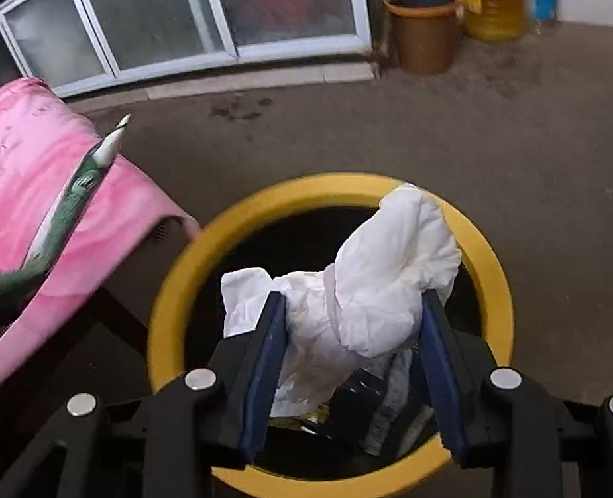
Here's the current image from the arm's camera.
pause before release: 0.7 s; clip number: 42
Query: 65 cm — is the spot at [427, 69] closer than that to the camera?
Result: nope
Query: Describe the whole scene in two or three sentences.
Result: A black two-fingered gripper holds a crumpled white tissue or cloth over a round bin with a yellow rim and a dark inside. A pink cloth with a green and white object on it is at the left. Behind are a grey-brown floor, white-framed glass panels and a few containers.
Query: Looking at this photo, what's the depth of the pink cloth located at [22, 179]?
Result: 41.1 cm
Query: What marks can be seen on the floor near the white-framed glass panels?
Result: Small dark spots or stains
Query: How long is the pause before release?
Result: 0.7 s
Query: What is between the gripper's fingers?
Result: A crumpled white tissue or cloth
